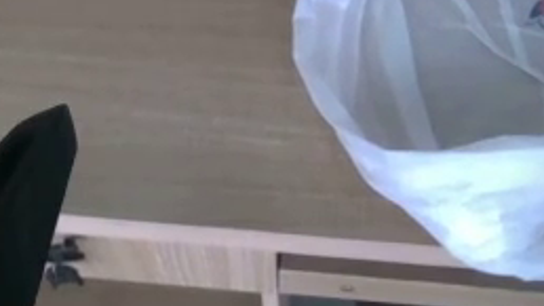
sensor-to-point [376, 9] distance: 0.52 meters.
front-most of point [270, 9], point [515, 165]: Point [515, 165].
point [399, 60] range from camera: 0.50 meters.
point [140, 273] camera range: 0.56 meters.
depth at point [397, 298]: 0.55 meters.
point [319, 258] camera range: 0.53 meters.
